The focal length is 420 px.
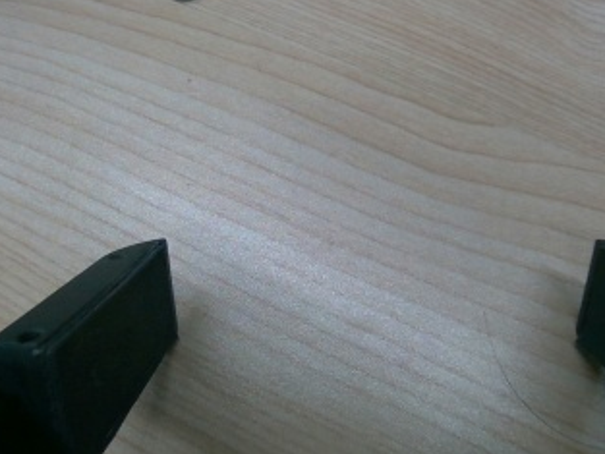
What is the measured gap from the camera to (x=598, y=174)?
0.11 meters

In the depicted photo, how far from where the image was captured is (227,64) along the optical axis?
0.13 meters

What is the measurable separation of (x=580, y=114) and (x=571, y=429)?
0.08 metres

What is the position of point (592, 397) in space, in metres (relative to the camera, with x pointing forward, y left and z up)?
(0.089, -0.065, -0.038)

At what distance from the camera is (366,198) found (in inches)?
4.37

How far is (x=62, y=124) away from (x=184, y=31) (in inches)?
1.83

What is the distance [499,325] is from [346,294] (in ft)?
0.12

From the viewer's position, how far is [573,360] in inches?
3.62

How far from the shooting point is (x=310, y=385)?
9.6cm

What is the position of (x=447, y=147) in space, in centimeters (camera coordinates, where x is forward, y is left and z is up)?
(11.4, -4.0, 2.2)

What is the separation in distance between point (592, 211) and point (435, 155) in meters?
0.04

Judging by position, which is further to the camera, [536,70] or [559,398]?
[536,70]

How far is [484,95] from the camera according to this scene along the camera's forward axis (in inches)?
4.66

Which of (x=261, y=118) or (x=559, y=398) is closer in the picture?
(x=559, y=398)

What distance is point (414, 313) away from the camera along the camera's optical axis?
99 mm

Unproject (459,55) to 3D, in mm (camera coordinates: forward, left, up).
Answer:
(124, -48, 53)

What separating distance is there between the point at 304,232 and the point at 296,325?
2.4 cm

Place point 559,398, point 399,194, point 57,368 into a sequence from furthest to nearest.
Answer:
point 399,194 → point 559,398 → point 57,368

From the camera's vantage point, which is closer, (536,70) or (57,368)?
(57,368)

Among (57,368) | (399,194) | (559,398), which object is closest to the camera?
(57,368)

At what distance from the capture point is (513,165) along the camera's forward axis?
0.11 meters

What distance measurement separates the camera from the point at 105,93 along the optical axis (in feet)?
0.43

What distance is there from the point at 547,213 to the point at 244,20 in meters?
0.11
